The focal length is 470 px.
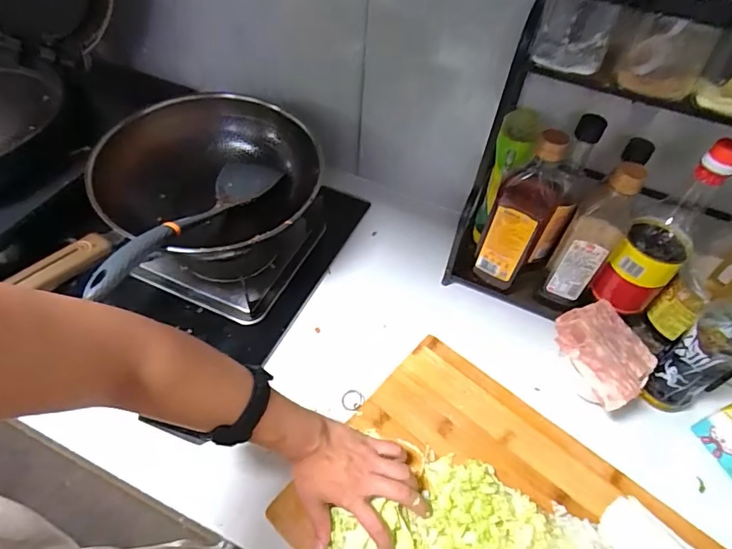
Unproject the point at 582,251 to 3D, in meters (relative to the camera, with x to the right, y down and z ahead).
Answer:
(0.279, -0.030, 0.603)

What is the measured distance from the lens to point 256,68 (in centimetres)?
96.6

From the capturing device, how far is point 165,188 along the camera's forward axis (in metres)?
0.699

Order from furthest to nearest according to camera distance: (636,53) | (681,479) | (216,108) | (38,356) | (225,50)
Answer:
(225,50) → (216,108) → (681,479) → (636,53) → (38,356)

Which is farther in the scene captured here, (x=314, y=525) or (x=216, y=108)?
(x=216, y=108)

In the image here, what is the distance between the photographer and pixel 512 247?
635 millimetres

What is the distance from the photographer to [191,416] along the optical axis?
0.366m

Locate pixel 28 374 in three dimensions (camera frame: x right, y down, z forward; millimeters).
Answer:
(-181, 54, 252)

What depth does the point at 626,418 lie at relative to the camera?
0.614 m

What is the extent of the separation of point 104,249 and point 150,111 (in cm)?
27.2

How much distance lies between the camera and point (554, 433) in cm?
57.3

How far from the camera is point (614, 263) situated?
0.604 m

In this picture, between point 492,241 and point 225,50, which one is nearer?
point 492,241

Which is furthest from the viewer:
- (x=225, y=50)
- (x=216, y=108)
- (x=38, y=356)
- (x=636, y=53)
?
(x=225, y=50)

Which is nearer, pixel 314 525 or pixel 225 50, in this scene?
pixel 314 525

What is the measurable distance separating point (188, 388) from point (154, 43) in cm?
83.9

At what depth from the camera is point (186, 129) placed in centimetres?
72.0

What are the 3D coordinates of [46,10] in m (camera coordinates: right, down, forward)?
(-0.510, -0.420, 0.747)

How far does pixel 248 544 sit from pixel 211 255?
33.3 cm

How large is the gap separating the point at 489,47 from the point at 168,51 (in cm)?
62.7

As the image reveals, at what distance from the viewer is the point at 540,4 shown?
0.461m

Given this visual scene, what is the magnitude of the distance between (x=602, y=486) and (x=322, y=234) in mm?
522

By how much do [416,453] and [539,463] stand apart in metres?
0.145
